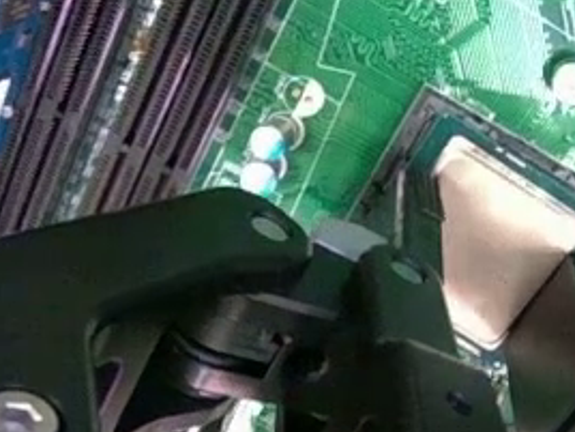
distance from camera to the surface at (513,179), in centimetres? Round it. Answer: 15 centimetres
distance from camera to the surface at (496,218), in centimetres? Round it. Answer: 15 centimetres
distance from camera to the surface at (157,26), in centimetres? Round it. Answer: 15 centimetres
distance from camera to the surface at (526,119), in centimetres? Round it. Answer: 15 centimetres
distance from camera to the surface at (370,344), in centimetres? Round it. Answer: 10 centimetres
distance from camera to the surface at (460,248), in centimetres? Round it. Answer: 16 centimetres
